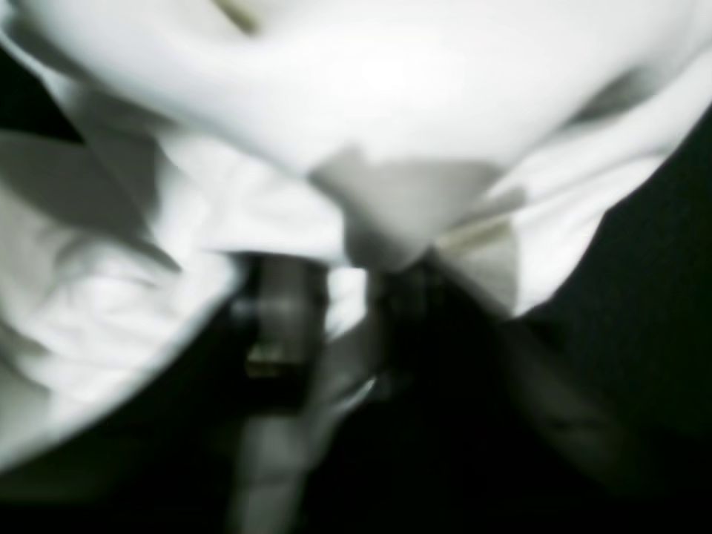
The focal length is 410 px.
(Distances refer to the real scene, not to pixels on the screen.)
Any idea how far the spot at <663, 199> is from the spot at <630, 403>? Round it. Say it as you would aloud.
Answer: Two inches.
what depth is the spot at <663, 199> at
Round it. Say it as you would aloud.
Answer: Four inches.
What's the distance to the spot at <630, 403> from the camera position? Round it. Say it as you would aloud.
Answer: Four inches.
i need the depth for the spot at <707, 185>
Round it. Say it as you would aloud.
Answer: Four inches.
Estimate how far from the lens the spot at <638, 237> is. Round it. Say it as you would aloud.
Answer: Four inches.
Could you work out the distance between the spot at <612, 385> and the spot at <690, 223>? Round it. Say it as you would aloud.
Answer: Two inches.
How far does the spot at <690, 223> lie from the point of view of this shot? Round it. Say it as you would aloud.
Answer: Four inches.
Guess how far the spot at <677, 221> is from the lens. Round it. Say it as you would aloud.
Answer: Four inches.
